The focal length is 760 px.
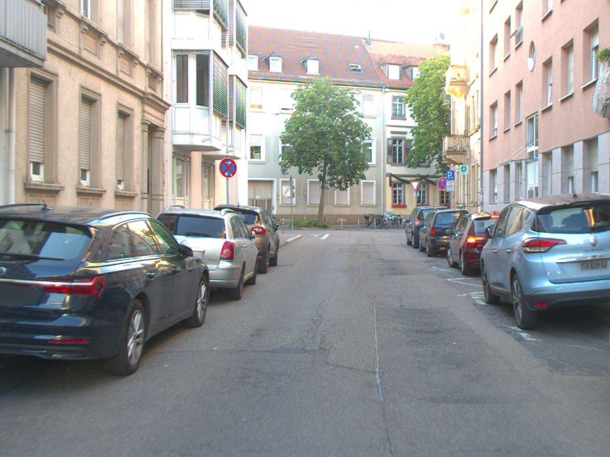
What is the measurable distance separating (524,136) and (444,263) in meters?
7.26

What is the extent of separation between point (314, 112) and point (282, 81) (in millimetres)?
7492

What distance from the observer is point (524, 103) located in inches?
1031

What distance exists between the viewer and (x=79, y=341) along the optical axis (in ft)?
21.0

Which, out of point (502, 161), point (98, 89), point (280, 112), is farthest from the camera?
point (280, 112)

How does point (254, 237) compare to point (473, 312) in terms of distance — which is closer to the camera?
point (473, 312)

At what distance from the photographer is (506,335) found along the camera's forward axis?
8870 mm

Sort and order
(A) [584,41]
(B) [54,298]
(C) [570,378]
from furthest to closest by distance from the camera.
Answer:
(A) [584,41], (C) [570,378], (B) [54,298]

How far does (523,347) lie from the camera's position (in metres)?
8.20

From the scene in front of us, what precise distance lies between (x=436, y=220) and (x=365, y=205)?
43208 millimetres

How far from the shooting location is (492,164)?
32867mm

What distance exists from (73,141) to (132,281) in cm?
987

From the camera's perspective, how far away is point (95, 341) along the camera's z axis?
6.43 metres

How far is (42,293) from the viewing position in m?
6.40

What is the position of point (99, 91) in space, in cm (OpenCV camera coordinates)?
(-466, -296, 1761)

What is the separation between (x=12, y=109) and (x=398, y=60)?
62110 mm

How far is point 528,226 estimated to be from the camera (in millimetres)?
9662

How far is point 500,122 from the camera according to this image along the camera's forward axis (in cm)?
3100

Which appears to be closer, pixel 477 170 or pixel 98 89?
pixel 98 89

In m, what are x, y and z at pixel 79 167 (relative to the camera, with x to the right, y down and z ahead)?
(-4.77, -1.24, 16.48)

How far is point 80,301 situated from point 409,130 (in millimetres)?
64335

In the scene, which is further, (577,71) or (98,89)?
(577,71)

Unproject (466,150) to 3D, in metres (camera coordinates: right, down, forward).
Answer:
(8.72, -4.00, 40.15)
